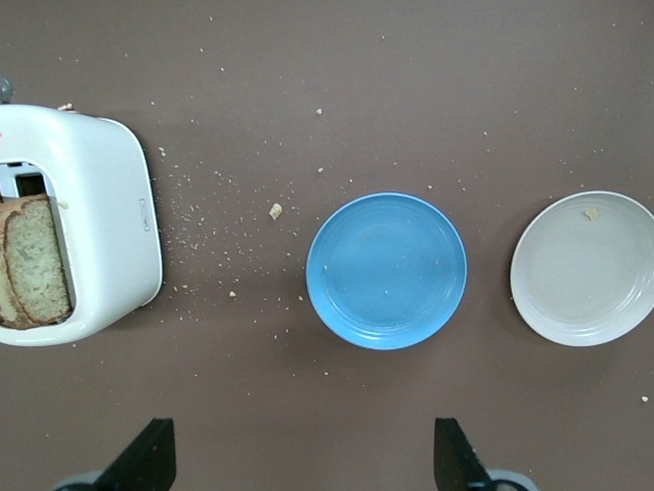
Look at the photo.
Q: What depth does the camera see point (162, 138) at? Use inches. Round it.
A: Depth: 21 inches.
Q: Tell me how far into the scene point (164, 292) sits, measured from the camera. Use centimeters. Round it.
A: Depth: 57 centimeters.
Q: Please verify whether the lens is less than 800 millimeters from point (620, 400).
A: yes
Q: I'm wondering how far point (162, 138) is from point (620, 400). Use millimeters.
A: 695 millimeters or so.
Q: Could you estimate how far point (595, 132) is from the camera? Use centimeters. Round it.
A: I'd say 54 centimeters.
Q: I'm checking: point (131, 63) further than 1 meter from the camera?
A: no
